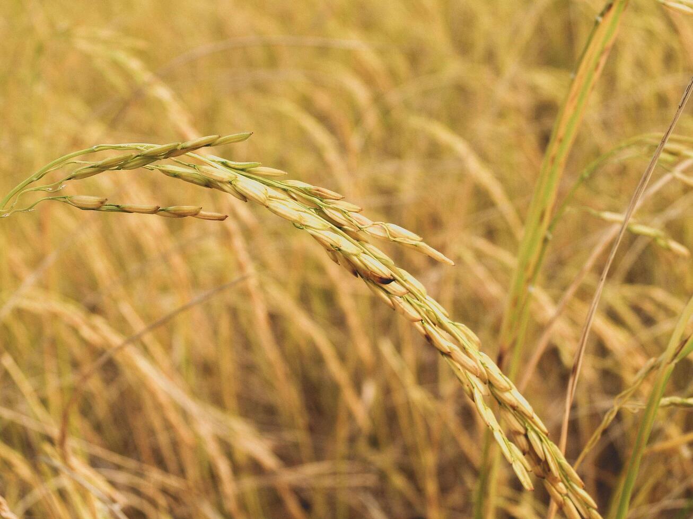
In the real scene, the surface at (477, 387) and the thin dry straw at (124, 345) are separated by 6 inches, point to point.
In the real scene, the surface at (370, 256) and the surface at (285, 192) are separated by 1 inch, point to point.
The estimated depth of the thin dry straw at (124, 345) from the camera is 12 inches.
